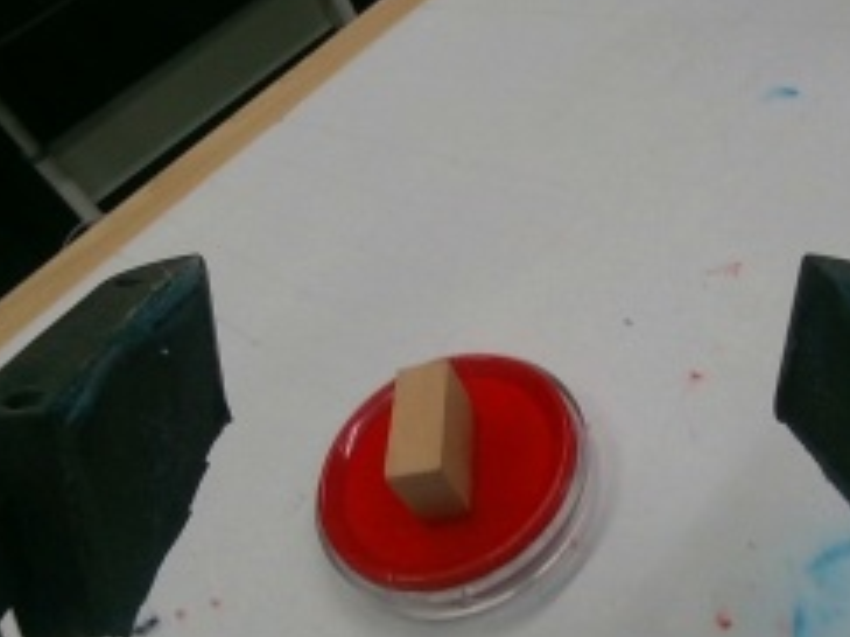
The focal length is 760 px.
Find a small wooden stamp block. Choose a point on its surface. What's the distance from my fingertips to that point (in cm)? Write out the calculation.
Where the fingertips would meet: pixel (495, 317), depth: about 10.8 cm
Small wooden stamp block: pixel (431, 439), depth: about 18.5 cm
Ahead = object depth - fingertip depth = 18.5 - 10.8 = 7.7 cm
Right of the fingertips: about -1.2 cm
Down from the fingertips: about 2.6 cm
Straight-line distance = sqrt(ahead^2 + right^2 + down^2) = sqrt(7.7^2 + (-1.2)^2 + 2.6^2) = 8.2 cm
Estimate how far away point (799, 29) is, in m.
0.312
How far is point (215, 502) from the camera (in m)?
0.254
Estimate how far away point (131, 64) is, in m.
1.591
